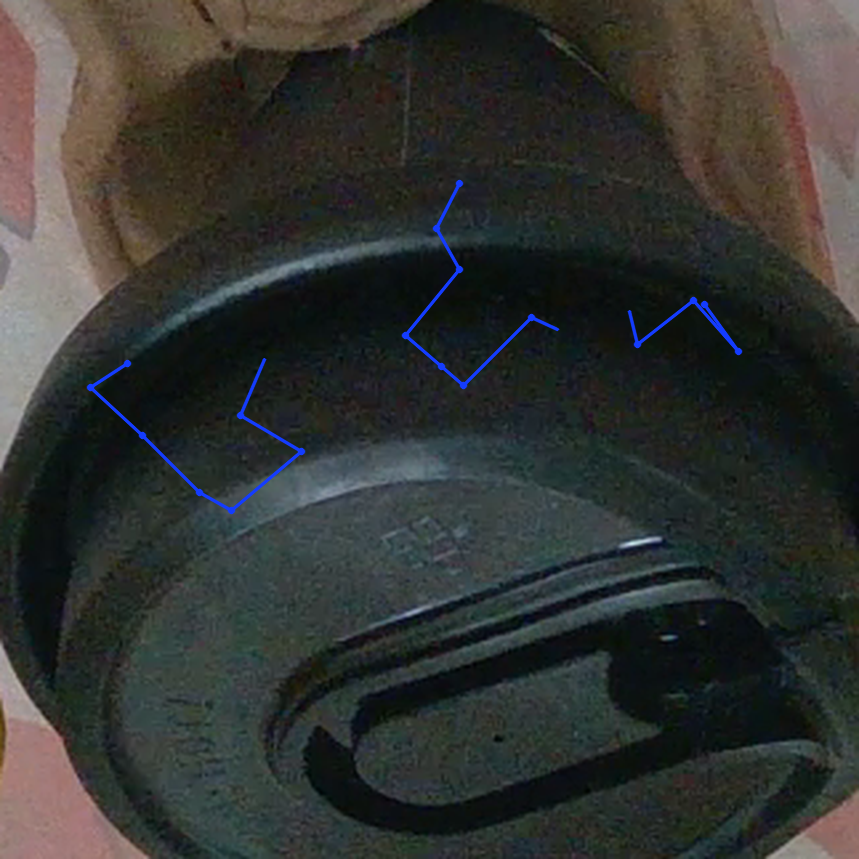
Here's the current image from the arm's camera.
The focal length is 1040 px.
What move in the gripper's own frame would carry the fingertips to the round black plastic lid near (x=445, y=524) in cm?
0.1cm right; 2.7cm up; 1.3cm back
